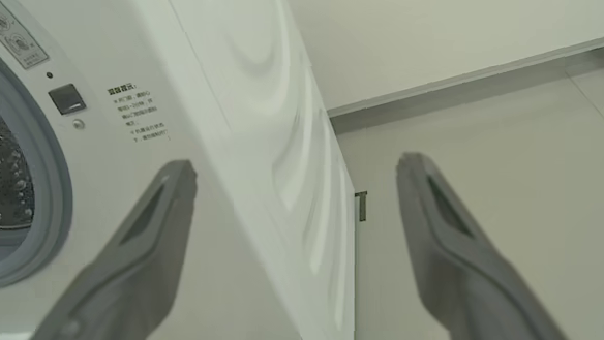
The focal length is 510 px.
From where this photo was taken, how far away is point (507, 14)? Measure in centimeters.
That's 93.4 centimeters.
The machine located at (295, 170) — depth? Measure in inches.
Its depth is about 22.3 inches.
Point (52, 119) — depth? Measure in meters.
Depth: 0.395 meters.
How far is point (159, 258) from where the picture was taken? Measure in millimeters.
Close to 92 millimeters.
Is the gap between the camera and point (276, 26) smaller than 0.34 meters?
No
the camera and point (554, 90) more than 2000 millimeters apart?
No
